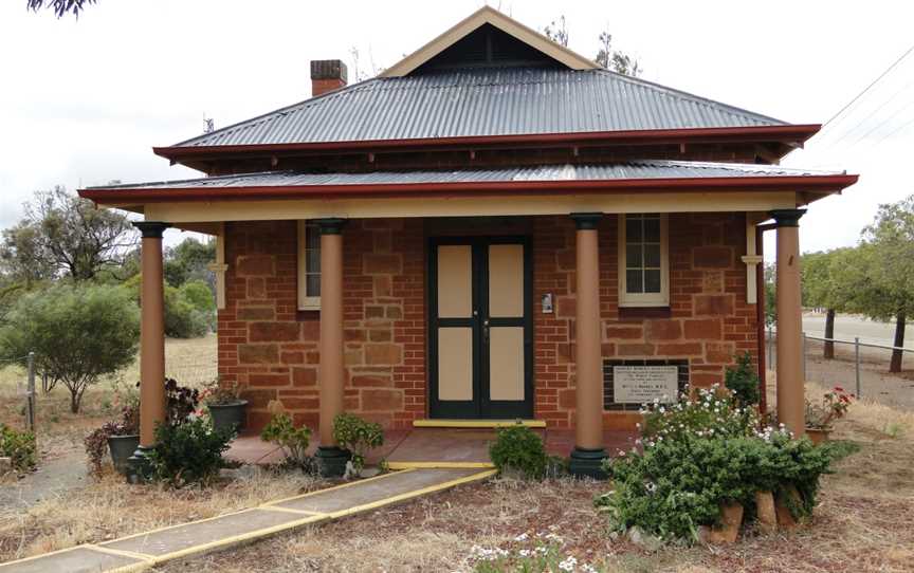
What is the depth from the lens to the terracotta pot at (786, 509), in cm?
568.8
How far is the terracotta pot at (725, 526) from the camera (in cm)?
547.3
